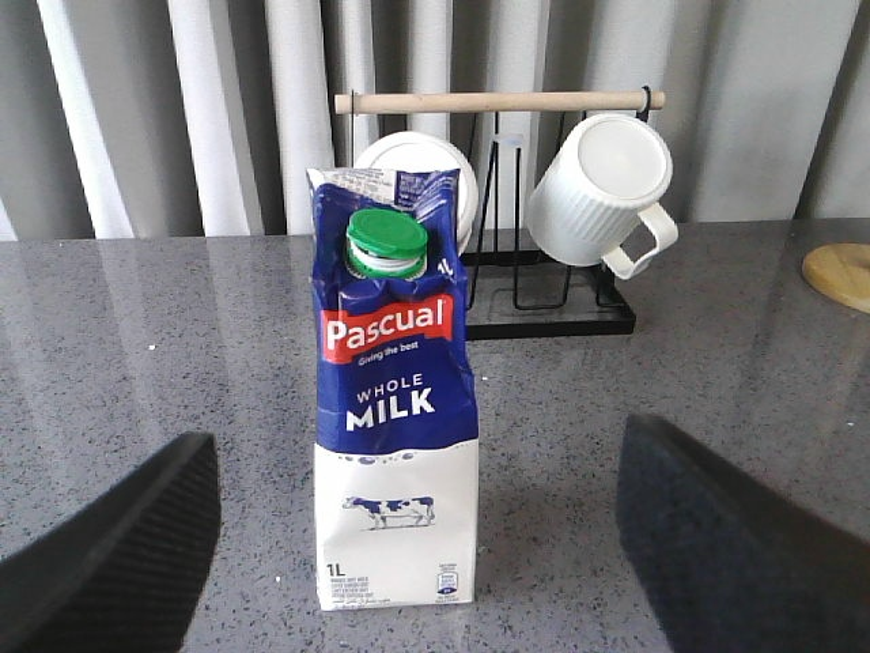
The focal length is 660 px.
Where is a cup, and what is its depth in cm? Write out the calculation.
Location: (602, 187)
Opposite edges: (573, 264), (656, 133)
Size in the image = √((656 − 573)² + (264 − 133)²) = 155 px
Actual size ≈ 11.2 cm
Distance = focal length × actual size ÷ size in the image = 660 × 11.2 ÷ 155 = 47.7 cm
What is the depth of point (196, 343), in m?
0.513
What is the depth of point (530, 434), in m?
0.430
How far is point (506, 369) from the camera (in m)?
0.490
